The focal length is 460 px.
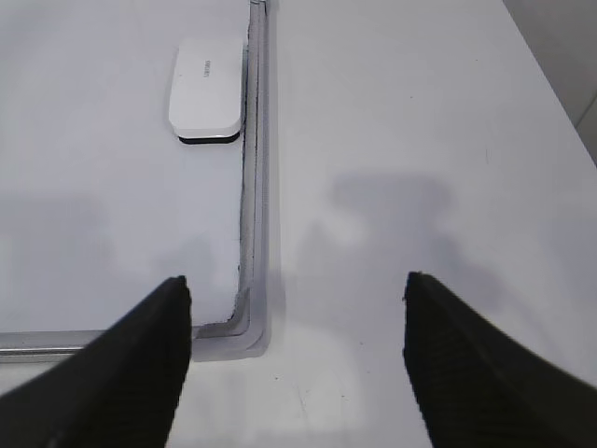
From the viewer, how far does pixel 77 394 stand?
6.9 centimetres

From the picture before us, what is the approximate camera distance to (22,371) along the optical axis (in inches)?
11.50

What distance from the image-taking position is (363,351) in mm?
305

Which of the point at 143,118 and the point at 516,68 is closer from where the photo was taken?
the point at 143,118

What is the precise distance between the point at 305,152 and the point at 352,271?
0.122 metres

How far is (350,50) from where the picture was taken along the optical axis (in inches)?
19.44

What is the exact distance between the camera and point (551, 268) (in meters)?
0.343

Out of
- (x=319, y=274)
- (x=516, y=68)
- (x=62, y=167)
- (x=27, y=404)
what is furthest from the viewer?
(x=516, y=68)

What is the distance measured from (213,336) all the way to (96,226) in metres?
0.133

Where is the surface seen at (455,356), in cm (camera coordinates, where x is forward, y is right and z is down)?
(9.0, 3.0, 2.9)

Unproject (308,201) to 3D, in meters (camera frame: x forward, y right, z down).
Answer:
(0.377, 0.006, -0.005)

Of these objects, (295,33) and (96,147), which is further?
(295,33)

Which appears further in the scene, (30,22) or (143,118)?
(30,22)

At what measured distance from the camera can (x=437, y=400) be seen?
0.098 metres

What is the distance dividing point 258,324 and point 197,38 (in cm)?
29.2

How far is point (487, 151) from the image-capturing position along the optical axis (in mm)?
410

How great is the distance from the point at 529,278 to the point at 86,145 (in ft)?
1.230

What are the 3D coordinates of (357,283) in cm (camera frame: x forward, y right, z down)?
(33.5, 4.2, 5.6)

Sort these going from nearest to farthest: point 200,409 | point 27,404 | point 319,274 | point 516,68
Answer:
point 27,404 < point 200,409 < point 319,274 < point 516,68

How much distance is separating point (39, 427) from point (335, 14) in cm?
53.9

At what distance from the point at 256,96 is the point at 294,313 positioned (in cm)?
21.9

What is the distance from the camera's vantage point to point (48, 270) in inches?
12.90

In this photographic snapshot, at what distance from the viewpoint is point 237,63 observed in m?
0.426
